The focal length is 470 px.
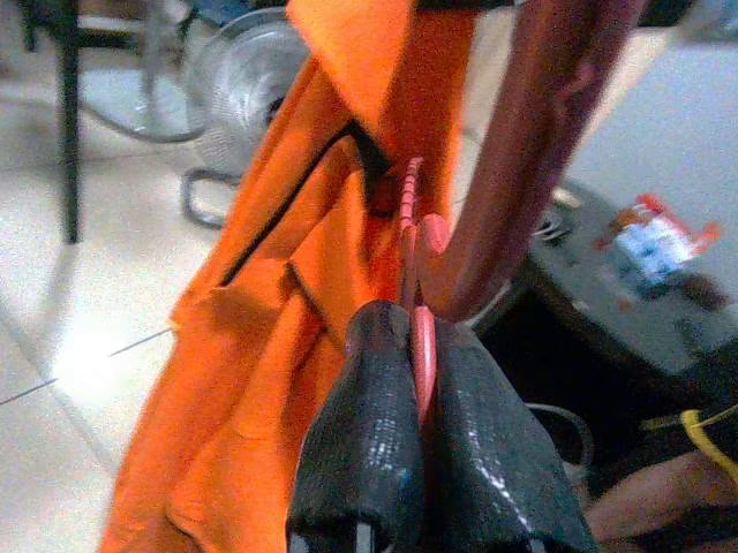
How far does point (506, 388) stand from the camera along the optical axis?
68 mm

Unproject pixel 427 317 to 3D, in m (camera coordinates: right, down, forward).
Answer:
(0.009, 0.007, 0.075)

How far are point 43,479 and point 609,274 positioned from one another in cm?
112.2

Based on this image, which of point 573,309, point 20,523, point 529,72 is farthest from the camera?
point 573,309

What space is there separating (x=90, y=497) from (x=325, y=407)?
0.826 m

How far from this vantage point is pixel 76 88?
0.758 m

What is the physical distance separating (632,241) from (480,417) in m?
1.253

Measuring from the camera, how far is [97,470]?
2.386ft

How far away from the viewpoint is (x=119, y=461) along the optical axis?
0.745 metres

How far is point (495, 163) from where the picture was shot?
62 mm

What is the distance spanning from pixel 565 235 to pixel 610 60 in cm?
111.2

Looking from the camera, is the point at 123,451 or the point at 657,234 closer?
the point at 123,451

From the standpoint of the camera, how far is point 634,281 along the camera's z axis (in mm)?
1079

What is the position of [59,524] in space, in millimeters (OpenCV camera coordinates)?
(-449, 359, 665)

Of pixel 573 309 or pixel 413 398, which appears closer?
pixel 413 398

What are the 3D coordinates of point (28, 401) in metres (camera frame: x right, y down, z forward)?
(-0.552, 0.203, 0.742)

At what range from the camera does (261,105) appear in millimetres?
1062

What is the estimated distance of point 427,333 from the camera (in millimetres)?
73

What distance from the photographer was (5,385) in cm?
74.0

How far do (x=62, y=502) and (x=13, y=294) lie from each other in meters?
0.383

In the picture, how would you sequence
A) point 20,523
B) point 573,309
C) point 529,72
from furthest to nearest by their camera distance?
point 573,309 → point 20,523 → point 529,72

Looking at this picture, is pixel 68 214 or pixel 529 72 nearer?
pixel 529 72
